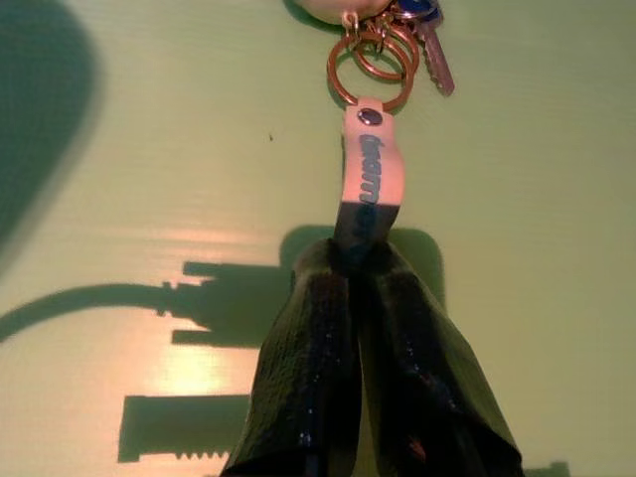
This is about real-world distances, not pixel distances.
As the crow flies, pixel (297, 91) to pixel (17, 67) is 3.1 inches.
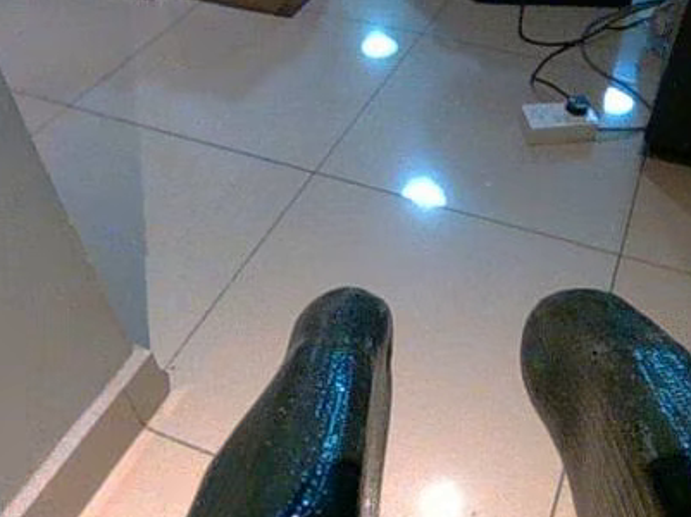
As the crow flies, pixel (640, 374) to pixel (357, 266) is 37.1 inches.
